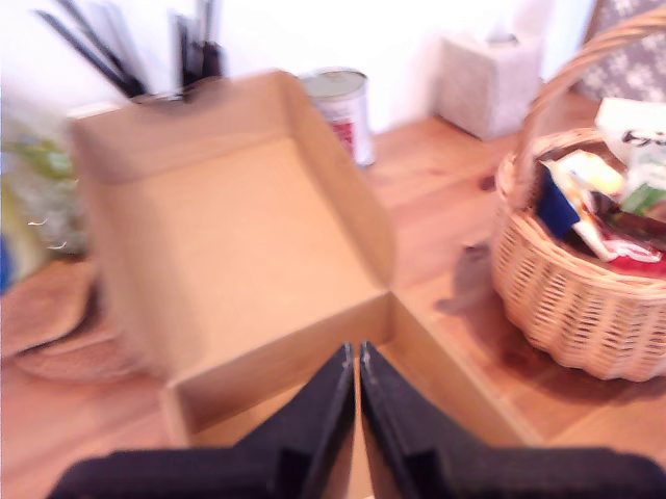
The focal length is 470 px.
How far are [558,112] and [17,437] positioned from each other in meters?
0.790

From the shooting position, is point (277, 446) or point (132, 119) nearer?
point (277, 446)

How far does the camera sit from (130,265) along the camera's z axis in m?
0.381

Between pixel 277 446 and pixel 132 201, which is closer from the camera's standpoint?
pixel 277 446

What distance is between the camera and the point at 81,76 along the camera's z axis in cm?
52.3

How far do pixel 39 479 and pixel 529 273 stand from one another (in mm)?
406

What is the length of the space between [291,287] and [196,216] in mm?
108

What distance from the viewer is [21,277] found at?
0.485m

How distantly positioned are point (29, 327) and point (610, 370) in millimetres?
493

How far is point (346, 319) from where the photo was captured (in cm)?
38.3

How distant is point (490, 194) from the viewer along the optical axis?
589mm

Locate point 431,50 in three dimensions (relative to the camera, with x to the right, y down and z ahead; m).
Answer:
(0.141, -0.318, 0.734)

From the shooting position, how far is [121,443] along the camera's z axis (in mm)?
379

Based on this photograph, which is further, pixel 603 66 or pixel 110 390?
pixel 603 66

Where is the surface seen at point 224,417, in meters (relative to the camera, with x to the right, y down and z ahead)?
(-0.094, 0.132, 0.383)

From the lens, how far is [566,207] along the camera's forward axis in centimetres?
33.8

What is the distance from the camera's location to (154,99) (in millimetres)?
413

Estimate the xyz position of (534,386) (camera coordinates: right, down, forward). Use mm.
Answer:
(159, 107, 387)

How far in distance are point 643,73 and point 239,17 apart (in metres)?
0.583

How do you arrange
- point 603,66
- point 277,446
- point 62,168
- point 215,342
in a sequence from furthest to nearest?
point 603,66 > point 62,168 > point 215,342 > point 277,446

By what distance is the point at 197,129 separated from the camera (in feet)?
1.428

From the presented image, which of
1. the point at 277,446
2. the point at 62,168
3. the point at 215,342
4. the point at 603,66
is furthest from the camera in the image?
the point at 603,66

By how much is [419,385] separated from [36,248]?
41.2cm
